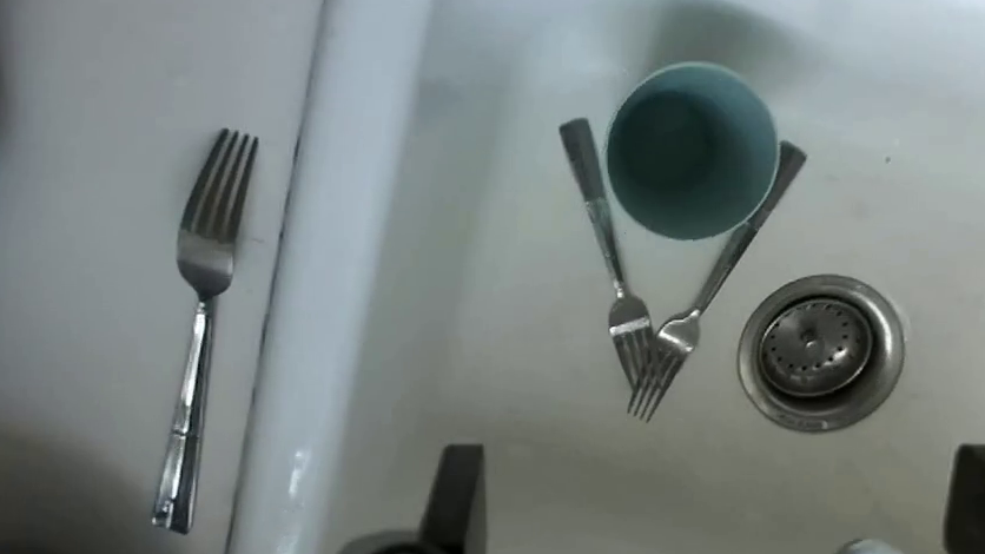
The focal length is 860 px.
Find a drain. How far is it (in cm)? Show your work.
Pixel: (819, 354)
Opposite edges: (739, 353), (901, 353)
Span in pixels = 901 - 739 = 162 px
Physical span: about 11.6 cm
Distance from the camera = focal length * physical span / span in pixels = 860 * 11.6 / 162 = 61.6 cm
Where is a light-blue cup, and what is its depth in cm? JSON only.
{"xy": [692, 150], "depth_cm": 53.5}
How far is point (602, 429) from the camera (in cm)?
61.6
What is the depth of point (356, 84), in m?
0.37
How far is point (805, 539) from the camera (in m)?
0.64
